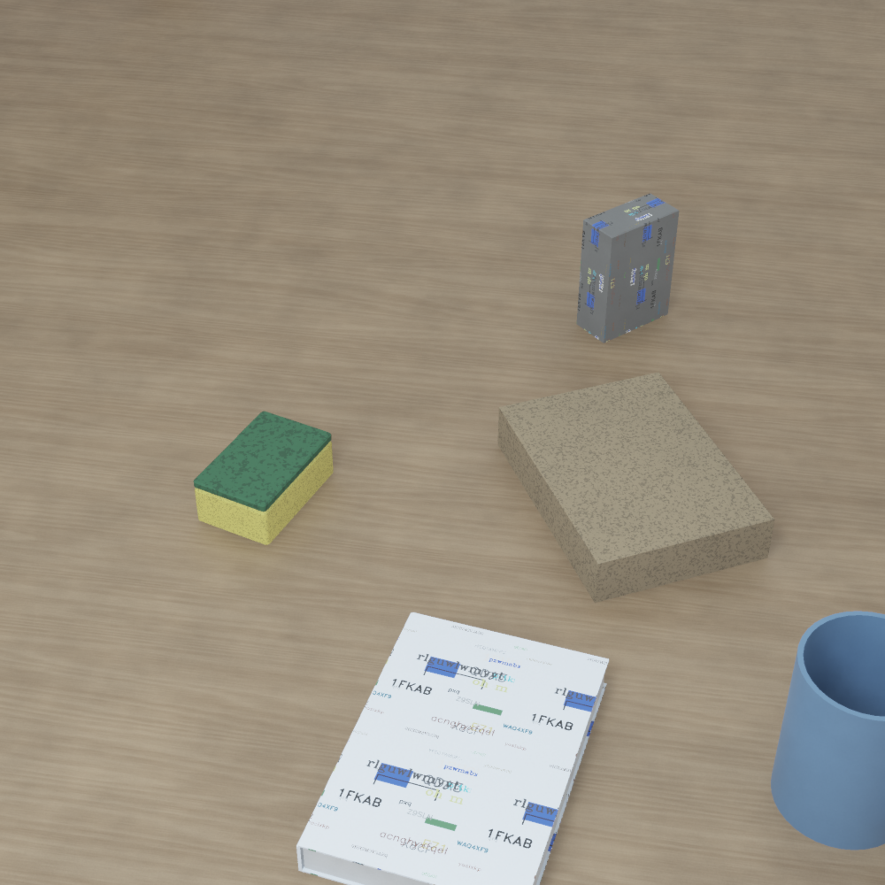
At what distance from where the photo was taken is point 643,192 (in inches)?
54.03

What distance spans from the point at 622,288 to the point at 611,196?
0.724ft

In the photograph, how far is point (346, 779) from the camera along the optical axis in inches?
32.95

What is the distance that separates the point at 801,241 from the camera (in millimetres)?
1309

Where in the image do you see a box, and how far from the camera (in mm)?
(627,266), 1160 mm

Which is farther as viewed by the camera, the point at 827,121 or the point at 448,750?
the point at 827,121

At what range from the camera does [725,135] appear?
145.5 cm

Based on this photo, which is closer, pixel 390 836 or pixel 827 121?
pixel 390 836

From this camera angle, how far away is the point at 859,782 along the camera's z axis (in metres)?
0.793

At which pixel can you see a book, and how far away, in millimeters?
(457, 762), 846 millimeters

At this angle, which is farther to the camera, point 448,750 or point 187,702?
point 187,702

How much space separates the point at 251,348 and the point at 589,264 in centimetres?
26.5

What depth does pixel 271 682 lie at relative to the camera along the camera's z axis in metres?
0.920

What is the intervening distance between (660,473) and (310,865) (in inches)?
13.99

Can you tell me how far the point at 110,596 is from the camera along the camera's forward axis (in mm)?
977

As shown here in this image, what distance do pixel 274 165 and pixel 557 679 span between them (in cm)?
68.3

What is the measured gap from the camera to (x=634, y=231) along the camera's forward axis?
1.144 m

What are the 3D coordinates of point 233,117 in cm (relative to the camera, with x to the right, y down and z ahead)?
(-20.0, -31.1, 148.4)

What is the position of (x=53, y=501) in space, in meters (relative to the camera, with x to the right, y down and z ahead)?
(-0.263, 0.040, 1.048)
